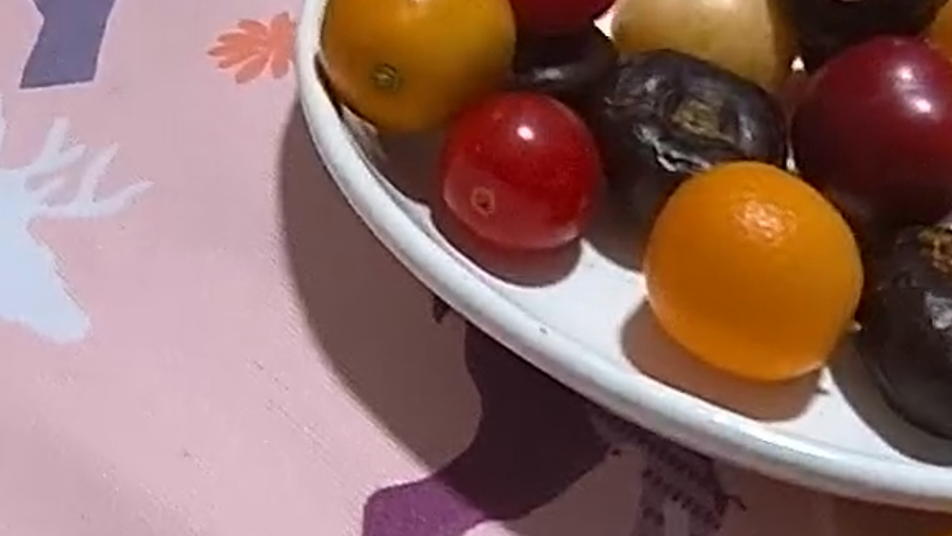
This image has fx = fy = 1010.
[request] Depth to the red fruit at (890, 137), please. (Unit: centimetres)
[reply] It's about 18.1 centimetres away.
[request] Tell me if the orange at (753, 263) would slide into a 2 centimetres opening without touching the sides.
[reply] Nope.
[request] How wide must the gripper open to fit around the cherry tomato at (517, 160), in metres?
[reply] I'd put it at 0.029 metres.
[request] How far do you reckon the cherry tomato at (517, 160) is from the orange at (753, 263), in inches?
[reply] It's about 1.8 inches.
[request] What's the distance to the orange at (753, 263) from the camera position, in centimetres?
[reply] The camera is 15.8 centimetres from the orange at (753, 263).
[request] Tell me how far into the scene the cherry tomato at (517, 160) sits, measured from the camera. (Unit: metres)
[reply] Approximately 0.176 metres.
